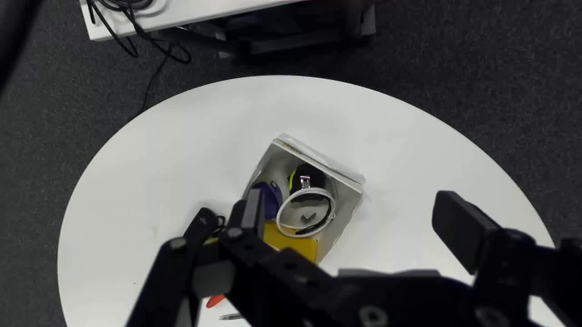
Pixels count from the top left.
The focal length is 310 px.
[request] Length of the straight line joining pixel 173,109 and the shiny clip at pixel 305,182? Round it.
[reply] 31 centimetres
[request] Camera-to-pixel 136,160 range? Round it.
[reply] 69 centimetres
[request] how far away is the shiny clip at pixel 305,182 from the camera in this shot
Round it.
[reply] 59 centimetres
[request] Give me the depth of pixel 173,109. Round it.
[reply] 64 centimetres
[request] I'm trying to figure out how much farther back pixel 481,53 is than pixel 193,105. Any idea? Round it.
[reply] 50 centimetres
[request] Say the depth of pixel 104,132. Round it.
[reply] 153 centimetres
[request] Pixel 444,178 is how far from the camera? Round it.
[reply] 58 centimetres
